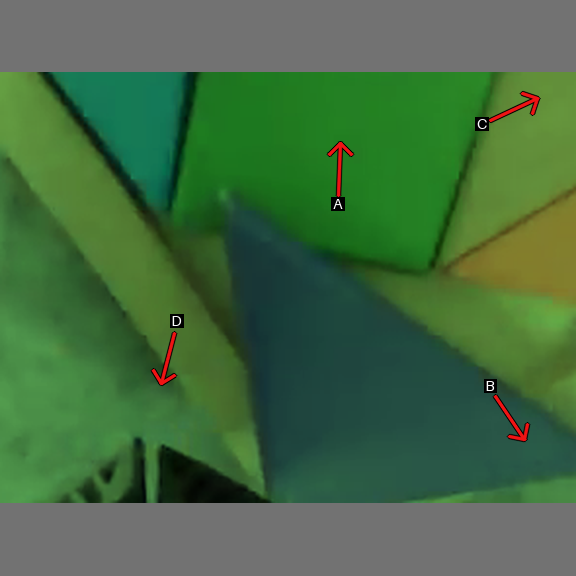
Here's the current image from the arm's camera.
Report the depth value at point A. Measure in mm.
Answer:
around 109 mm
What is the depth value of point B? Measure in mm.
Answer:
around 115 mm
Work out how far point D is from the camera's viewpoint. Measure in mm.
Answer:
around 127 mm
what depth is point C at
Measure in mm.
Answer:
around 112 mm
